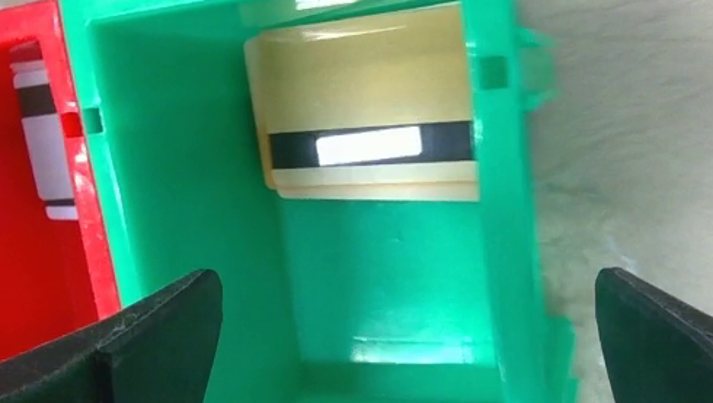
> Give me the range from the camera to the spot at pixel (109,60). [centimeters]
Somewhere near 17.7 cm.
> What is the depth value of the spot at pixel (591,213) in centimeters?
Roughly 20.5 cm from the viewpoint.
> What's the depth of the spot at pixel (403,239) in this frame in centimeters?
I'd estimate 23.3 cm.
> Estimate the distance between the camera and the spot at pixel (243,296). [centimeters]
Its depth is about 22.7 cm.
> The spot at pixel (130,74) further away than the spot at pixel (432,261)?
no
